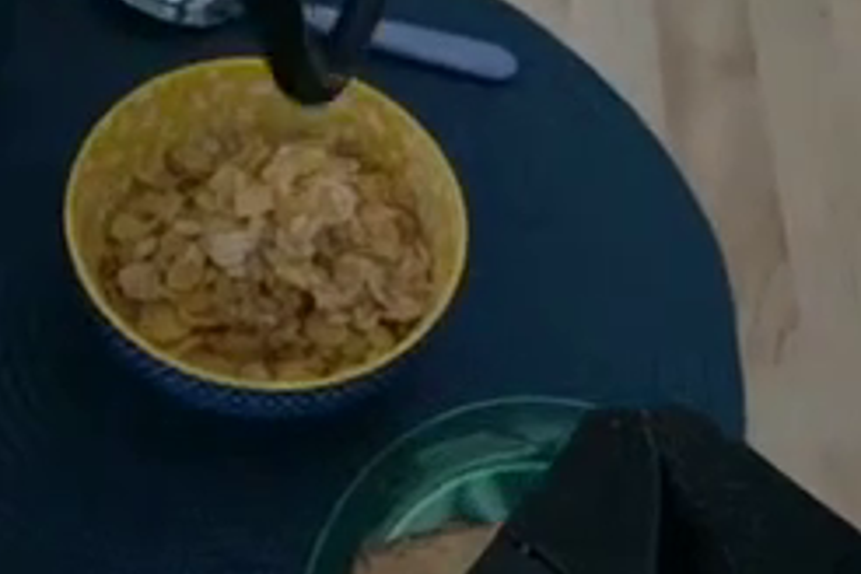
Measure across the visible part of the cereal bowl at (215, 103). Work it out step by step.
Actual span ≈ 12.0 cm
Edges: (64, 200), (458, 281)
Span in the image = √((458 - 64)² + (281 - 200)²) = 402 px
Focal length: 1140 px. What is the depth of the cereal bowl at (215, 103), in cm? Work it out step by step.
Distance = focal length · actual span / span in the image = 1140 · 12.0 / 402 = 34.0 cm
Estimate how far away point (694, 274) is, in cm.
45.6
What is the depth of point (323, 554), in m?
0.35
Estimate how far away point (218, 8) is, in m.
0.45
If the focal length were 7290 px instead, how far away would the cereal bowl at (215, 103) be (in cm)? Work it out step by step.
Distance = focal length · actual span / span in the image = 7290 · 12.0 / 402 = 217.6 cm
